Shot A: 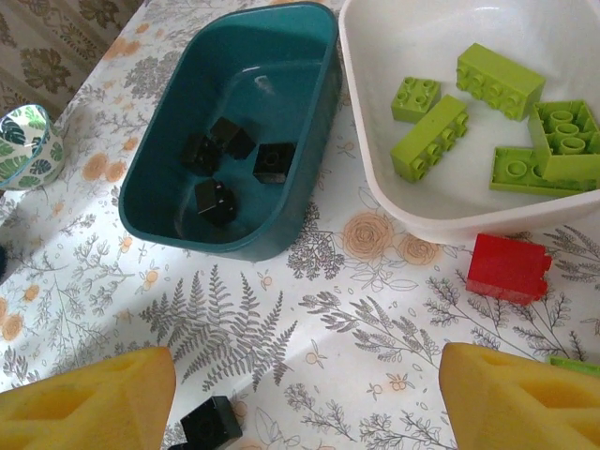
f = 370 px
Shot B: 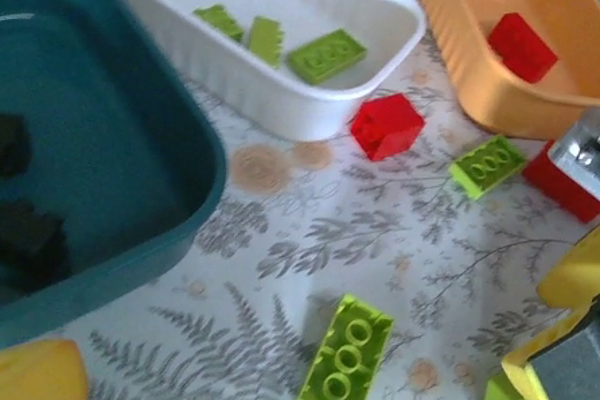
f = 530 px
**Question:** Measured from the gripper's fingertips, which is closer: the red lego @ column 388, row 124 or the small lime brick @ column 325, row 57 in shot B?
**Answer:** red lego

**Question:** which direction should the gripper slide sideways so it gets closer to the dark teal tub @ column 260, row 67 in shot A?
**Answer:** left

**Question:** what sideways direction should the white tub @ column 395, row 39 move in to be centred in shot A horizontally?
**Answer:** left

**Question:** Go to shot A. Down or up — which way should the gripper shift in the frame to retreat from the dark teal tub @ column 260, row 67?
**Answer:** down

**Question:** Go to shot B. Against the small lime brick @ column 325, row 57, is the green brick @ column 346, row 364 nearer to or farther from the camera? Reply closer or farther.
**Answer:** closer

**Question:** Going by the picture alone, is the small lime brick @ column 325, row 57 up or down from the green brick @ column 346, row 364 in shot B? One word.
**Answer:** up

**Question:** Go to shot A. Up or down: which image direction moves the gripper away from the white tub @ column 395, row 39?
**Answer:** down

